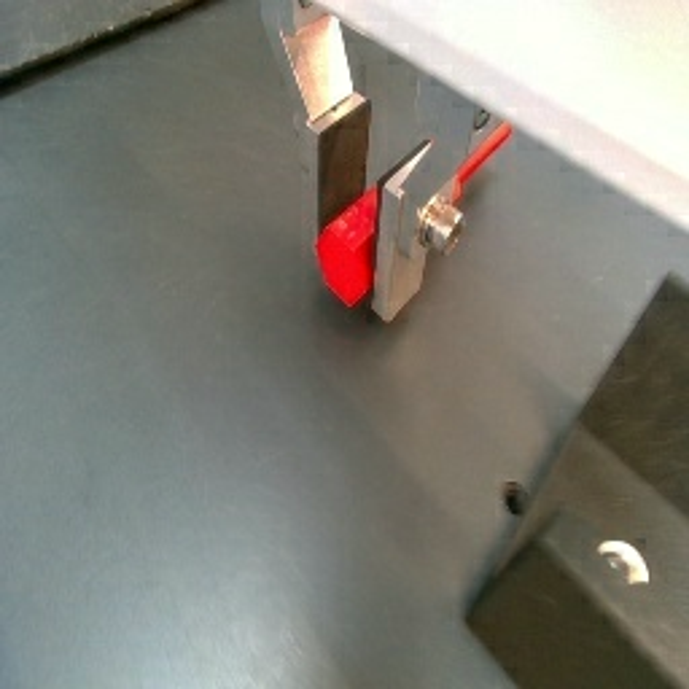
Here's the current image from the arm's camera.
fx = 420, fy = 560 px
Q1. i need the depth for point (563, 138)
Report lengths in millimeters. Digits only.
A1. 62

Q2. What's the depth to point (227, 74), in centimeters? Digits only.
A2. 22.9

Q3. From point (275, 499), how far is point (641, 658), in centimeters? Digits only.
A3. 8.6

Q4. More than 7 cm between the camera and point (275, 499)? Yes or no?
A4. yes

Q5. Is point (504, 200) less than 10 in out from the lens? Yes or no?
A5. yes

